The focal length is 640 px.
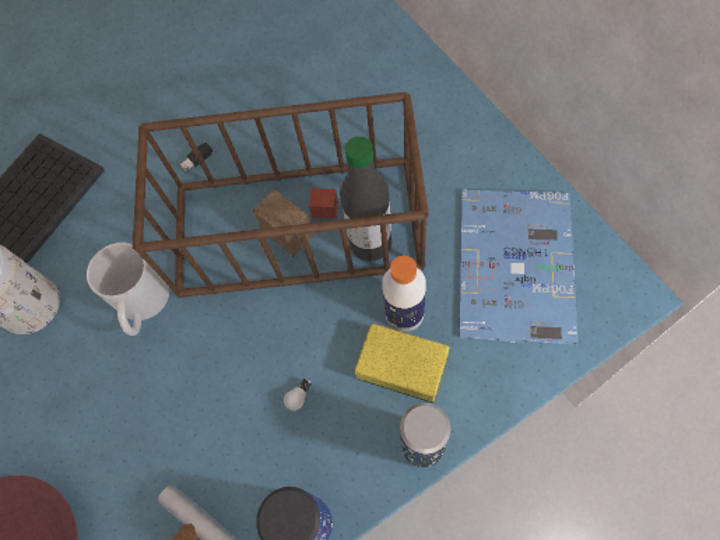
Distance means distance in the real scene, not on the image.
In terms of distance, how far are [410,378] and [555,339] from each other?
7.82 inches

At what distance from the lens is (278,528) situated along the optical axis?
25.36 inches

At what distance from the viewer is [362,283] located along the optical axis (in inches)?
34.55

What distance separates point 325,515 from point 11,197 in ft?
2.185

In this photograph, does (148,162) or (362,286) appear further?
(148,162)

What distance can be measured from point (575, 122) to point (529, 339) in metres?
0.310

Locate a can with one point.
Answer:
(294, 522)

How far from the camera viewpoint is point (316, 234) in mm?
913

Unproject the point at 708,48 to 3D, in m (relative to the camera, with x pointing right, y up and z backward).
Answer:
(0.341, 0.217, -0.626)

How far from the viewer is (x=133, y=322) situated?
0.853 metres

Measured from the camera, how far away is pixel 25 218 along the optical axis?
93.9 cm

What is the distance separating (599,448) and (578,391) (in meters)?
0.157

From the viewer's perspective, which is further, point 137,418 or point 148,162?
point 148,162

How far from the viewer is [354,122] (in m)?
0.986

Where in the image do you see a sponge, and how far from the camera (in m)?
(401,363), 0.787 m

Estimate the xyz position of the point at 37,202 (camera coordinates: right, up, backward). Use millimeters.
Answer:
(-477, 100, -949)

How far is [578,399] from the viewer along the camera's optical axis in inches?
57.56

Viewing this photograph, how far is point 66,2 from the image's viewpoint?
113.2cm

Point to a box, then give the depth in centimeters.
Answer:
(281, 216), 85.4 centimeters
